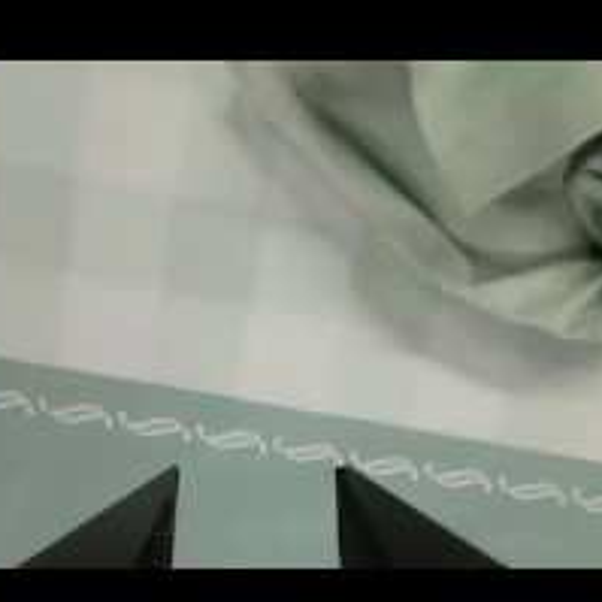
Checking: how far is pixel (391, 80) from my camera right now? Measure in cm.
28.9 centimeters
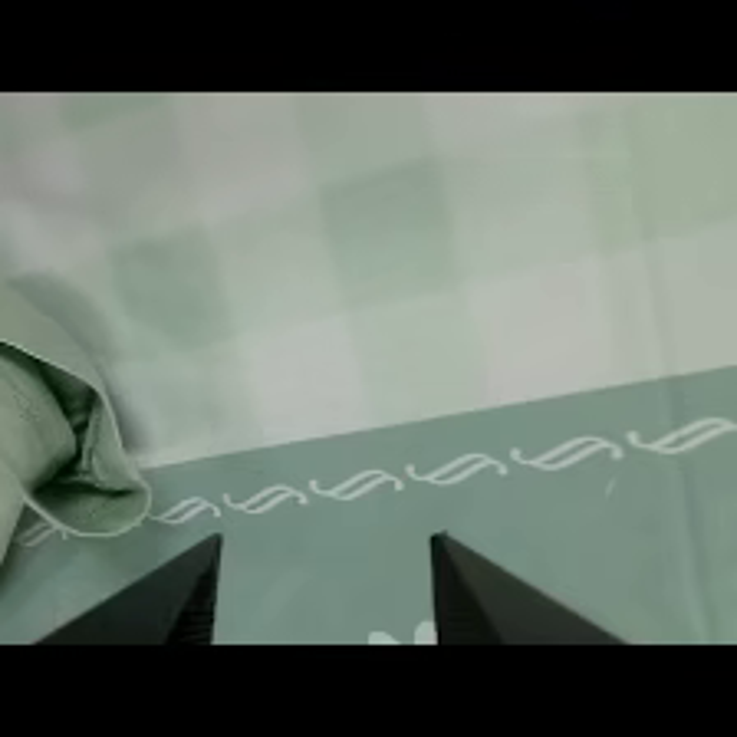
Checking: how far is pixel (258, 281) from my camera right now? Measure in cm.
26.2 centimeters
